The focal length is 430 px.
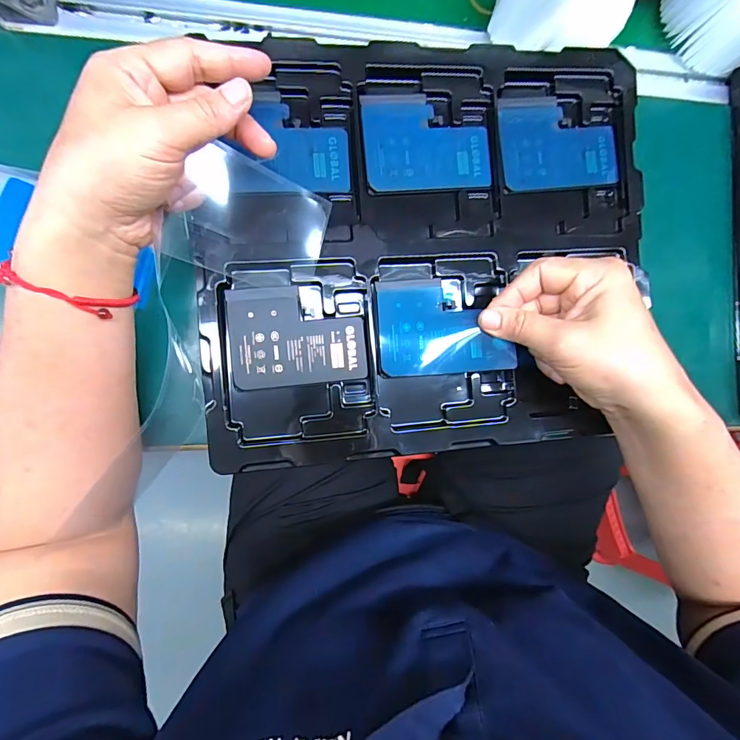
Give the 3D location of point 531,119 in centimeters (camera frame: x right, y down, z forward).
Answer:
(11.7, -18.2, 30.9)

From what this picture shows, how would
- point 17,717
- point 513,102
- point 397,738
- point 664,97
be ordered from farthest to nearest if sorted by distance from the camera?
point 664,97 → point 513,102 → point 17,717 → point 397,738

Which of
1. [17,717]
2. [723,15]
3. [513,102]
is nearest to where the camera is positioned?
[17,717]

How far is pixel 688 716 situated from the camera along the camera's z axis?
190 millimetres

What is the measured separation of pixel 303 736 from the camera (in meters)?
0.198

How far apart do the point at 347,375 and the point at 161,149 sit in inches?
6.42

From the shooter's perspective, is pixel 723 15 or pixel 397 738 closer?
pixel 397 738

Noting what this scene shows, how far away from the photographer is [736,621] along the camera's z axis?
0.261 m

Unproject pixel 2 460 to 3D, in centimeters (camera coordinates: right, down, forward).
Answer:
(-20.5, 5.0, 23.8)

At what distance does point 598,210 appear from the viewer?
0.316 meters

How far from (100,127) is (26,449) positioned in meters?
0.174

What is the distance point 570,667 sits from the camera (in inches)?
8.32

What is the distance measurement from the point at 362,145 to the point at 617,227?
19.5 centimetres

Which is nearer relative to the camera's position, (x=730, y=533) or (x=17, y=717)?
(x=17, y=717)

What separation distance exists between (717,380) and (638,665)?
0.956 feet

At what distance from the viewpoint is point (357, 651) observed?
0.785 ft

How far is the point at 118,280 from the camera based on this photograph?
23.8 centimetres

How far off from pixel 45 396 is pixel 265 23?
0.319m

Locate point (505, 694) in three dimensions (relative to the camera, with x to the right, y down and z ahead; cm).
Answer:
(6.5, 15.5, 20.3)

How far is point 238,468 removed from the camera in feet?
0.902

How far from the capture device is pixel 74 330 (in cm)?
22.7

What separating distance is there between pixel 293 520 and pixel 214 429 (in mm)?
210

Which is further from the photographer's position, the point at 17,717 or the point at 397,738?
the point at 17,717
